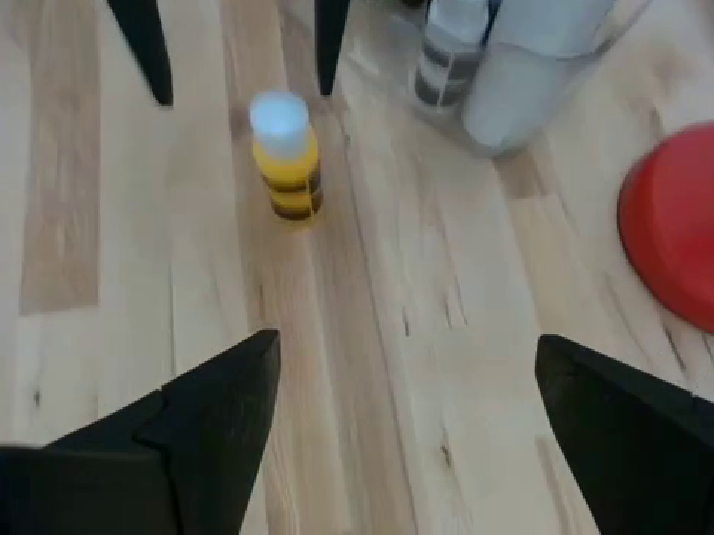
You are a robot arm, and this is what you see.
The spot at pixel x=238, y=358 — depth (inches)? about 3.5 in
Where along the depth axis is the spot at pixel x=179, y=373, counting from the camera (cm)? about 28.1 cm
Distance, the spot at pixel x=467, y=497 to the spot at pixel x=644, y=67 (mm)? about 335 mm
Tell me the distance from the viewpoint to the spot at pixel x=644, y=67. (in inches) about 14.2 in
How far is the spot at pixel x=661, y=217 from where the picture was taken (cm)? about 29.0 cm
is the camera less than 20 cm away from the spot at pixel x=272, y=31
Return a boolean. false
